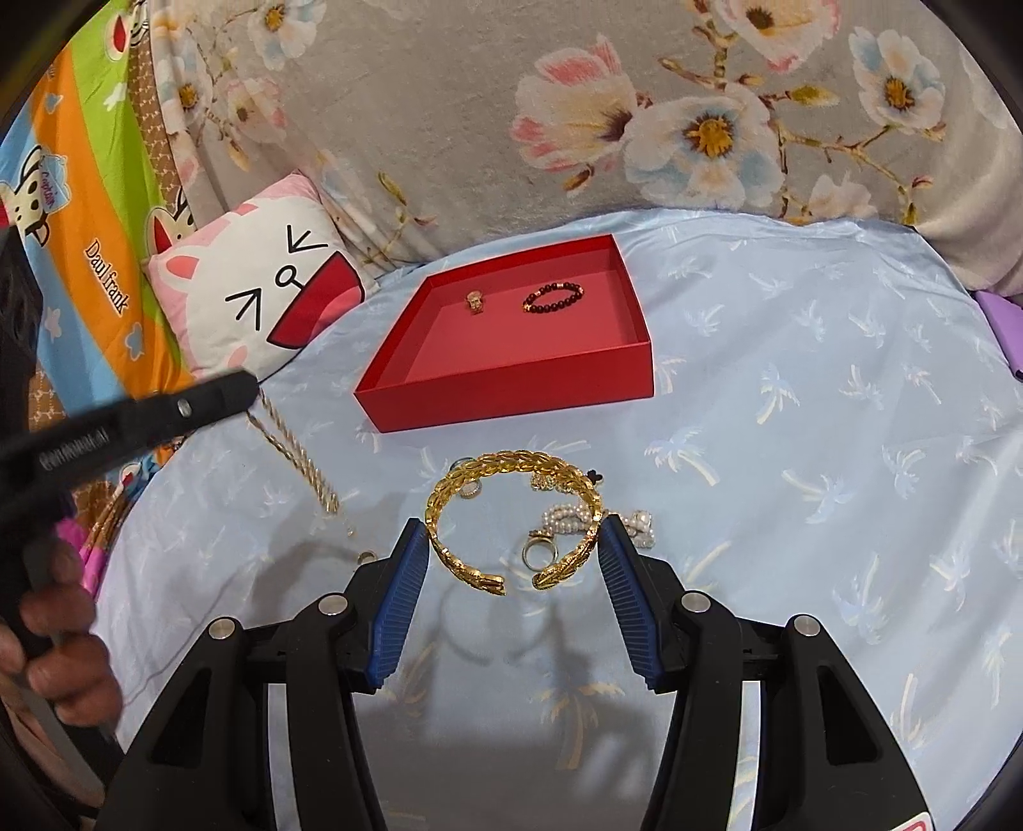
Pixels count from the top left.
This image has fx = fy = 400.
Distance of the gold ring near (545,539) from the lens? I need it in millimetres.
221 millimeters
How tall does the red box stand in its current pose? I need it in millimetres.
47 millimeters
